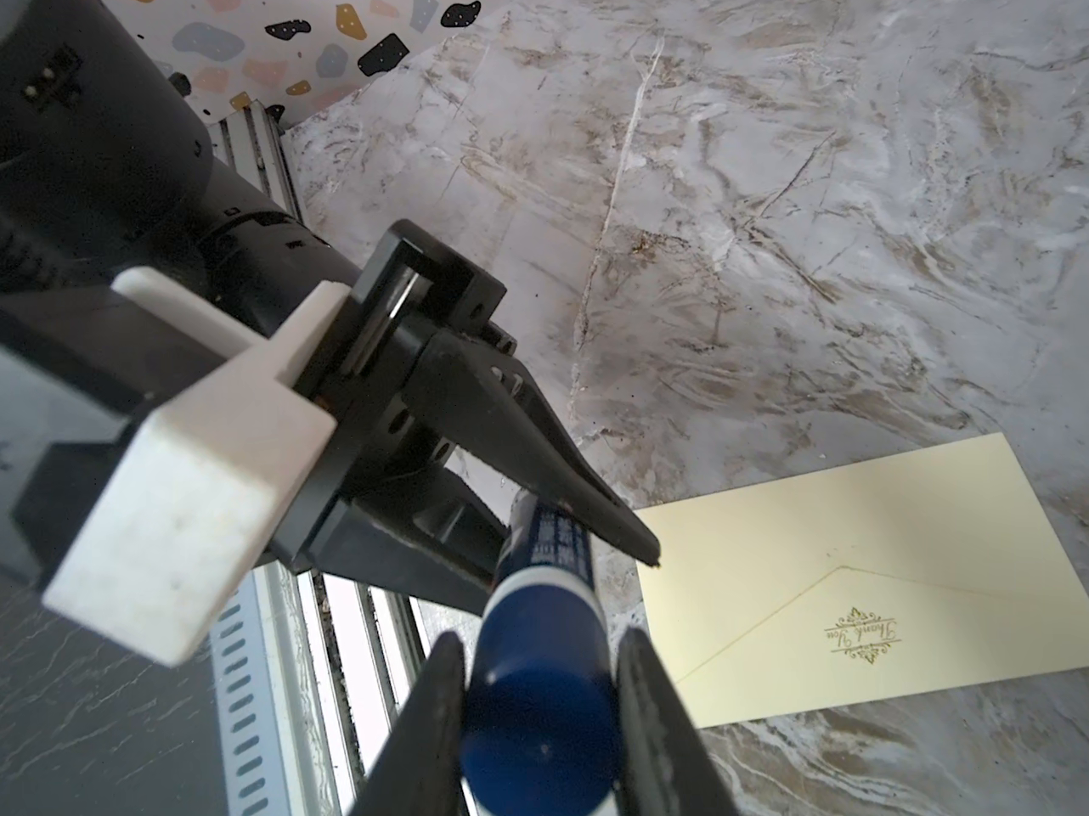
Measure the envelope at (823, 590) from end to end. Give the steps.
Physical span ≈ 22.0 cm
Edges: (648, 623), (1061, 547)
Span in pixels = sqrt((1061 - 648)^2 + (623 - 547)^2) = 420 px
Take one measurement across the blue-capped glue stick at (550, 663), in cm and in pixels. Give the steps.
Physical span ≈ 2.1 cm
Edges: (476, 656), (610, 670)
Span in pixels = sqrt((610 - 476)^2 + (670 - 656)^2) = 135 px
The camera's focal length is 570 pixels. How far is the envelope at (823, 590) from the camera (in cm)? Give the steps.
Distance = focal length * physical span / span in pixels = 570 * 22.0 / 420 = 29.9 cm
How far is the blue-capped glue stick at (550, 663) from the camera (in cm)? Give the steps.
Distance = focal length * physical span / span in pixels = 570 * 2.1 / 135 = 8.9 cm
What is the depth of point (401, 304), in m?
0.156
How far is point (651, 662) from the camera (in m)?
0.084
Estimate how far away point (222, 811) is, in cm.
34.1
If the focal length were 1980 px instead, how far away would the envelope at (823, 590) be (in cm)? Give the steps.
Distance = focal length * physical span / span in pixels = 1980 * 22.0 / 420 = 103.7 cm
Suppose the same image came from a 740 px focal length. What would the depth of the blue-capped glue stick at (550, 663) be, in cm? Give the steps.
Distance = focal length * physical span / span in pixels = 740 * 2.1 / 135 = 11.5 cm
